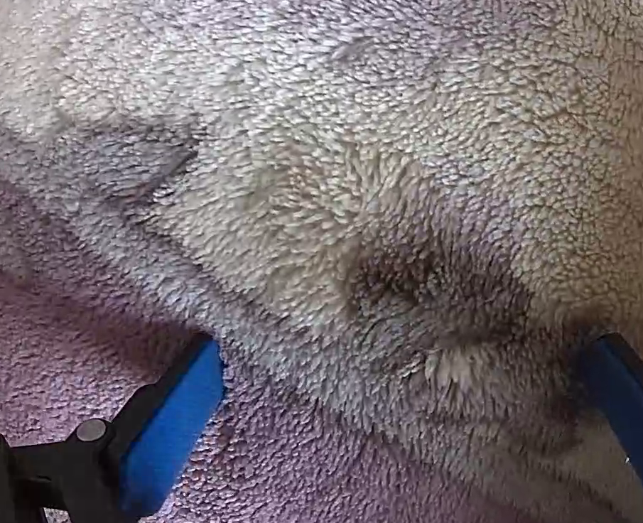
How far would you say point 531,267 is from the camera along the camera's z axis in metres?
0.093

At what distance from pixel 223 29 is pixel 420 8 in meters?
0.048

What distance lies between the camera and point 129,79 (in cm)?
9.6

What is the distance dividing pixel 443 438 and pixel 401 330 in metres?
0.030

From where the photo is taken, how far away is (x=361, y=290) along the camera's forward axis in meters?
0.096

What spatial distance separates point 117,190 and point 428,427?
0.093 metres

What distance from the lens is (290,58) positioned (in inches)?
3.64

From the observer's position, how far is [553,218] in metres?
0.092

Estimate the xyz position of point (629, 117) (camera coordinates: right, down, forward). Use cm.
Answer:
(7.9, -3.6, 8.8)

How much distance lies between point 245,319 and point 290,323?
0.010 meters

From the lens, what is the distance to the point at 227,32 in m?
0.093

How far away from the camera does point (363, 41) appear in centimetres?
9.1

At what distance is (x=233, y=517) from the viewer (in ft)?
0.343

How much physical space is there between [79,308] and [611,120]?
14.5 centimetres

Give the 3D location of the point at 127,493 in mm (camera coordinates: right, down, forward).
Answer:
(-37, 42, 66)

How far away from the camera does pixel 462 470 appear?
0.324 ft

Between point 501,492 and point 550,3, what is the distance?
131 mm

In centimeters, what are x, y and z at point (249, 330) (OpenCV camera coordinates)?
(-1.7, 1.6, 9.8)
